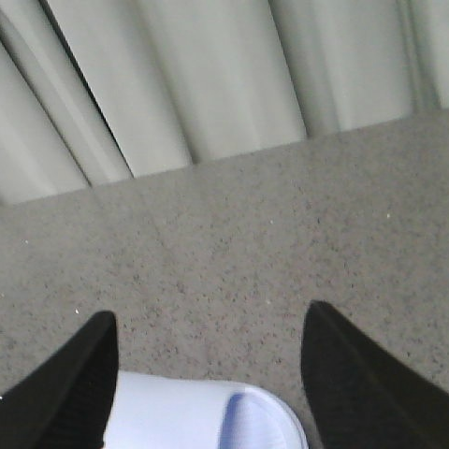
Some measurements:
How far across, left or right, is the slipper @ (158, 412) from the jaws?
=> Left by 32 mm.
Along the gripper's pointing direction, how far is the fingertip plane from the slipper @ (158, 412)?
=> ~130 mm.
